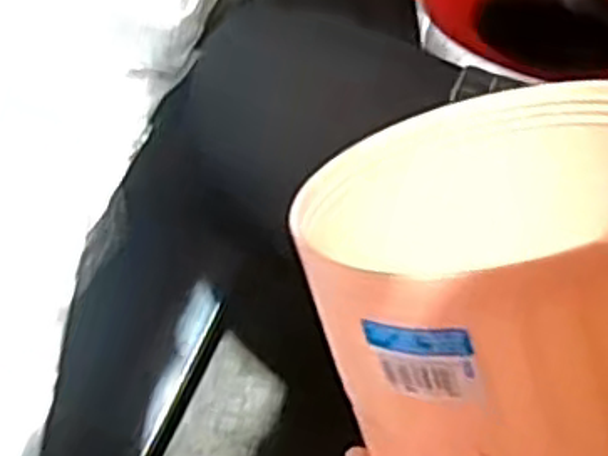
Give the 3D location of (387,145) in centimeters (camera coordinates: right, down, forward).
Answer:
(3.1, -3.1, 34.5)

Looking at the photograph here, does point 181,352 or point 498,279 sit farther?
point 181,352

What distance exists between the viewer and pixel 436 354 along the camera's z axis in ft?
0.829

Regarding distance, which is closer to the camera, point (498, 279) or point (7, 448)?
point (498, 279)

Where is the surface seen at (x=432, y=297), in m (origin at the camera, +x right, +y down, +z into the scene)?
(0.033, 0.018, 0.243)

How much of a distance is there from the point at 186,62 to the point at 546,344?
28.2 centimetres

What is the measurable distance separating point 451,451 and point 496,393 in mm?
28

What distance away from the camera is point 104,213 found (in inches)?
17.81

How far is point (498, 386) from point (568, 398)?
0.058 feet

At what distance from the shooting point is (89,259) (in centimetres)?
45.1

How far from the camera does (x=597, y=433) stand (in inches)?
9.79

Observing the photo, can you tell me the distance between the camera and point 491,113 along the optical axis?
35.1cm

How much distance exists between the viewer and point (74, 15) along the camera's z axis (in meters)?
0.461

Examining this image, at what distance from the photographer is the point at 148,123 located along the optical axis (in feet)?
1.514

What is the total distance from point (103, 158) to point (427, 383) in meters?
0.251

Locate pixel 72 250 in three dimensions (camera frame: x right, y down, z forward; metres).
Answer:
(-0.110, 0.011, 0.443)

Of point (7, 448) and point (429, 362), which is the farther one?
point (7, 448)

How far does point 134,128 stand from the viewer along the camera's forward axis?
1.512ft

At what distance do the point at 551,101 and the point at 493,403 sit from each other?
0.454 feet

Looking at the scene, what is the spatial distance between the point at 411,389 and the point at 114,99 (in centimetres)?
25.8

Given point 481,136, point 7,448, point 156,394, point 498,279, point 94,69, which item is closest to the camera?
point 498,279

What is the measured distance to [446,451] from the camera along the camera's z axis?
0.269 meters

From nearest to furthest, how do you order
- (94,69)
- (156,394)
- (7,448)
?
(7,448), (94,69), (156,394)
